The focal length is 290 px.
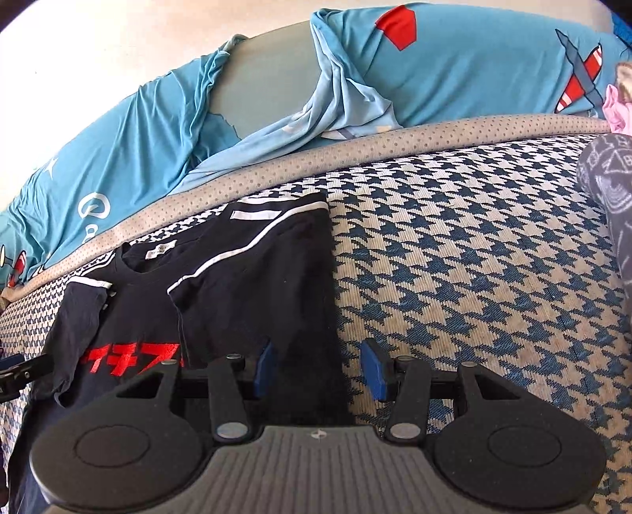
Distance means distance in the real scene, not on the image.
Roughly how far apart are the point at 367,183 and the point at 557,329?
0.200 m

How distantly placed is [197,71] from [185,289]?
0.258 meters

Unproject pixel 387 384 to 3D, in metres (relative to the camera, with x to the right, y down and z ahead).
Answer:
(0.022, 0.034, 0.087)

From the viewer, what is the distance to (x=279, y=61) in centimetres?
26.2

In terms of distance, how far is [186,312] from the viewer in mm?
215

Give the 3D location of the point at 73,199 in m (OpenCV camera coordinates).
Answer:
(-0.383, -0.118, 0.334)

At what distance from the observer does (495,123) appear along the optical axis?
0.873 feet

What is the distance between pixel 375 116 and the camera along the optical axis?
0.282 metres

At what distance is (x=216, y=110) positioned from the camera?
289mm

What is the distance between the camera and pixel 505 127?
0.863 ft

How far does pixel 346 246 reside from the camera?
213 mm

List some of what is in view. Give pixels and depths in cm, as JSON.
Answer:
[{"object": "grey-green panel", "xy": [269, 79], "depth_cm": 27.3}]

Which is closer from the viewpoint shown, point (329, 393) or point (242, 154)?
point (329, 393)

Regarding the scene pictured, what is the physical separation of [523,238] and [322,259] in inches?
5.97

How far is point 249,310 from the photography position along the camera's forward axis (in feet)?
0.654

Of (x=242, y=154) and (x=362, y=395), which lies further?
(x=242, y=154)

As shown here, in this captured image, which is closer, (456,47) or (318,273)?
(318,273)

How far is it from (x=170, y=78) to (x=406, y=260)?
0.344 meters
